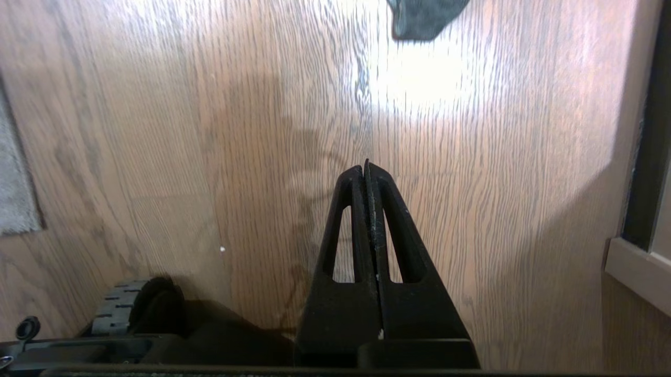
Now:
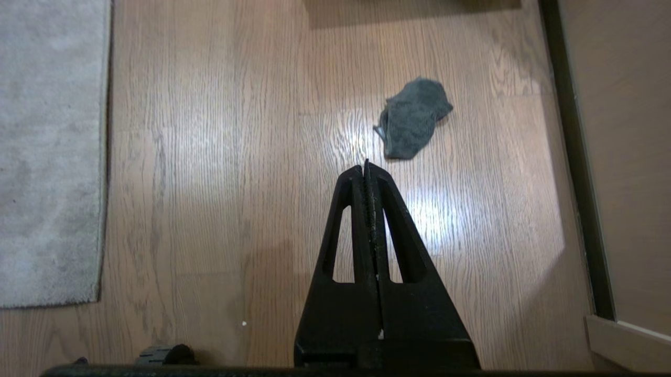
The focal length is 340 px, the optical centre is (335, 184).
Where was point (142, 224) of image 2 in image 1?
[70, 137]
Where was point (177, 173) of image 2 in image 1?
[98, 63]
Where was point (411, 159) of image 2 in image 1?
[431, 40]
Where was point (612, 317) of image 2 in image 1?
[646, 247]
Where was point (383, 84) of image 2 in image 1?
out of view
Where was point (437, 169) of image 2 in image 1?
[467, 56]
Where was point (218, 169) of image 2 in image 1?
[155, 59]
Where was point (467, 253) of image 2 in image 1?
[489, 170]
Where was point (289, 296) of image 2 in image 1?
[271, 220]
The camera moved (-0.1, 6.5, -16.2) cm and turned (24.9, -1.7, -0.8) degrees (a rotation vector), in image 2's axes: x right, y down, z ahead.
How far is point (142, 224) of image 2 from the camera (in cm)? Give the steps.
Match in image 1: (70, 137)
Lens distortion: small
Corrected for the turn = (70, 137) rotated by (-24.9, 1.7, 0.8) degrees = (77, 284)
Disparity in x = 77 - 142 = -65 px
Pixels from centre = 77 - 335 = -258 px
Depth = (focal length · move right - pixels from centre · move ahead) / disparity = (340 · (-0.1) - (-258) · (-16.2)) / (-65) = (-34 - 4179.6) / (-65) = -4213.6 / (-65) = 64.8 cm
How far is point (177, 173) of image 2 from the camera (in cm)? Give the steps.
Match in image 1: (98, 63)
Lens distortion: small
Corrected for the turn = (98, 63) rotated by (-24.9, 1.7, 0.8) degrees = (126, 213)
Disparity in x = 126 - 177 = -51 px
Pixels from centre = 126 - 335 = -209 px
Depth = (focal length · move right - pixels from centre · move ahead) / disparity = (340 · (-0.1) - (-209) · (-16.2)) / (-51) = (-34 - 3385.8) / (-51) = -3419.8 / (-51) = 67.1 cm
